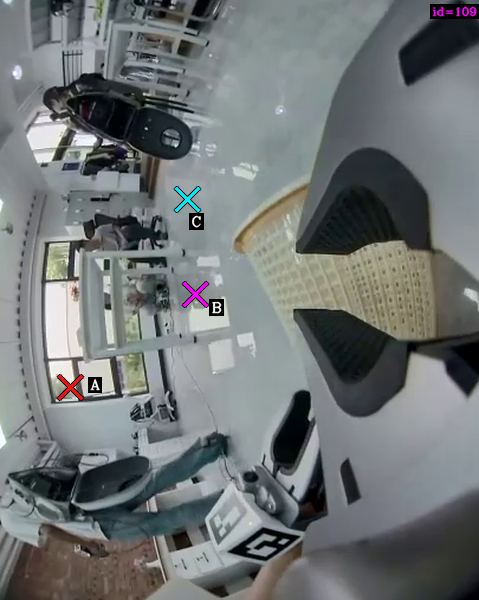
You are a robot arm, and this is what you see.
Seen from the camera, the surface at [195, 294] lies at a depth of 1.2 meters.
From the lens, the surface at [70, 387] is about 2.6 meters away.
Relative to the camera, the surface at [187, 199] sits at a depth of 1.2 meters.
